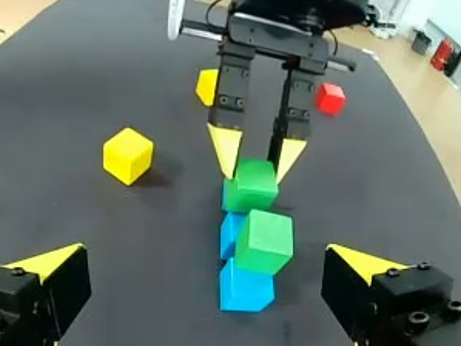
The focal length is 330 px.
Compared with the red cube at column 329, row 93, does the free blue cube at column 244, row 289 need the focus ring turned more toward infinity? no
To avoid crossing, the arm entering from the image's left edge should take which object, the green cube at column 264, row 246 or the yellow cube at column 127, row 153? the yellow cube
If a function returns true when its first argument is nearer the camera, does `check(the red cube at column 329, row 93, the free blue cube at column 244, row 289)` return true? no
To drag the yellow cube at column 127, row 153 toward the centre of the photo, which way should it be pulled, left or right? right
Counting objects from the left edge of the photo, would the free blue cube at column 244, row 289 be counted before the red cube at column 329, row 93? yes
